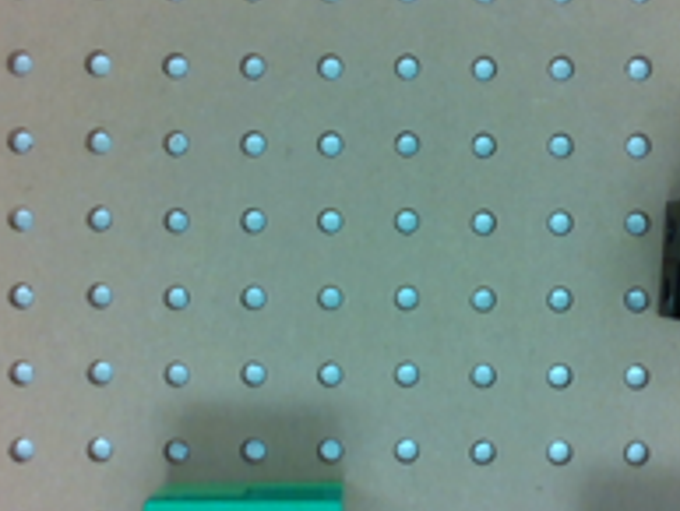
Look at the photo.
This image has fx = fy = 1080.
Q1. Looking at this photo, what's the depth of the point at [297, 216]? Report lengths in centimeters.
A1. Estimated at 35.9 centimeters.

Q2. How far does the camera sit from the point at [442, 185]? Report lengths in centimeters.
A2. Estimated at 35.6 centimeters.

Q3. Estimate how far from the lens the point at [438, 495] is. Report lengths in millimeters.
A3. The depth is 356 millimeters.

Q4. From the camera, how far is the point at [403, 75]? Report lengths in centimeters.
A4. I'd estimate 35.8 centimeters.

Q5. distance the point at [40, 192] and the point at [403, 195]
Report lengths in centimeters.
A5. It's about 12.0 centimeters.

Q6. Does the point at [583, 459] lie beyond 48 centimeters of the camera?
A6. no

